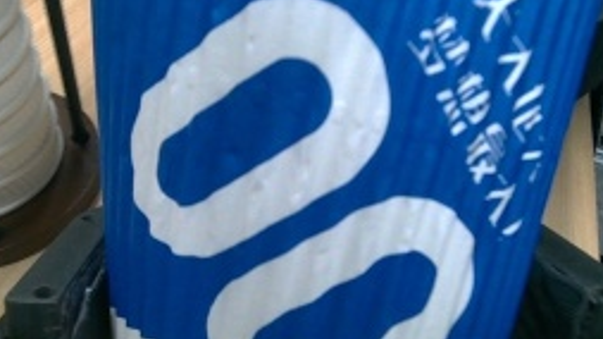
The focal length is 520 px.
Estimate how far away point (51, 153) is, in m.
0.223
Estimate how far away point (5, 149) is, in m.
0.194
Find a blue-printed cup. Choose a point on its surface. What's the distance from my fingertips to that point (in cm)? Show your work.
Where the fingertips would meet: at (290, 236), depth ≈ 11.2 cm
Blue-printed cup: at (339, 58), depth ≈ 4.7 cm
Forward = object depth − fingertip depth = 4.7 − 11.2 = -6.5 cm
Right of the fingertips ≈ -0.2 cm
Down from the fingertips ≈ -2.0 cm
Straight-line distance = √(forward² + right² + down²) = √((-6.5)² + (-0.2)² + (-2.0)²) = 6.8 cm
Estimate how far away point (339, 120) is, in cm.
5.0
